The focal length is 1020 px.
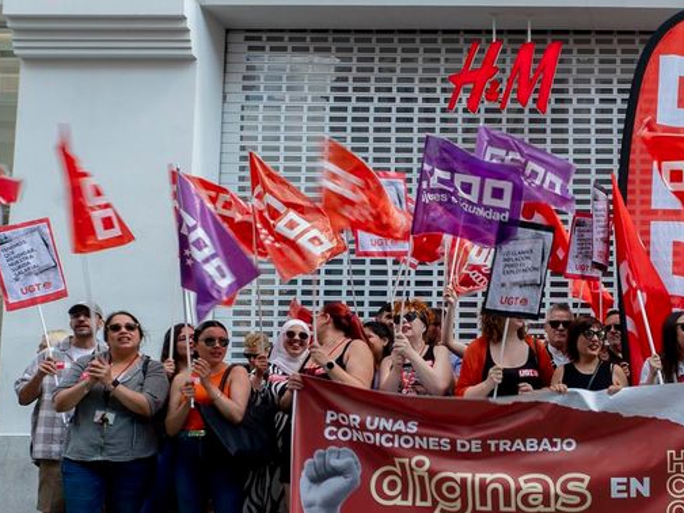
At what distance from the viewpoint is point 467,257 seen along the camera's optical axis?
965 cm

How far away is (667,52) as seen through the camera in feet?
23.3

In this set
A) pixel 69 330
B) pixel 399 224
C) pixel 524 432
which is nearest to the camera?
pixel 524 432

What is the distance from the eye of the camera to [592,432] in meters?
5.94

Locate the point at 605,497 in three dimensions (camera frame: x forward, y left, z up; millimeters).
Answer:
(5818, -1558, -1428)

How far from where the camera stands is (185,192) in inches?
286

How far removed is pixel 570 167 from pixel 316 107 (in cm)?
480

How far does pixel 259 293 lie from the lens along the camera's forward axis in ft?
37.4

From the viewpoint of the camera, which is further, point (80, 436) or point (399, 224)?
point (399, 224)

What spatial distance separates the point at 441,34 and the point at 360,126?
1429 mm

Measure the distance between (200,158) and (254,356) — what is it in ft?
13.2

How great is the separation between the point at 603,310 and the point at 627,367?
10.1 ft

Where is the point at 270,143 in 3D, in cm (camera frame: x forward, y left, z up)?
(1199, 79, 129)

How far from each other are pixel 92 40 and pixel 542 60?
4866 mm

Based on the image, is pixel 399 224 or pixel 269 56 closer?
pixel 399 224

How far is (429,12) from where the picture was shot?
1146 centimetres

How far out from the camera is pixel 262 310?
1153 centimetres

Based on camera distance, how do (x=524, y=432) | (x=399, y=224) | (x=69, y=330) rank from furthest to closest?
(x=69, y=330) > (x=399, y=224) > (x=524, y=432)

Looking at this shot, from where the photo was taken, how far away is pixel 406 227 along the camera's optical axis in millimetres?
9045

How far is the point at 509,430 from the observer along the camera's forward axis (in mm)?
6014

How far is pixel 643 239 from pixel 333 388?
2.42 m

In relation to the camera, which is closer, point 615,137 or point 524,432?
point 524,432

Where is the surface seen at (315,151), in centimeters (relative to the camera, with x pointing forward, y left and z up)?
(1192, 28, 120)
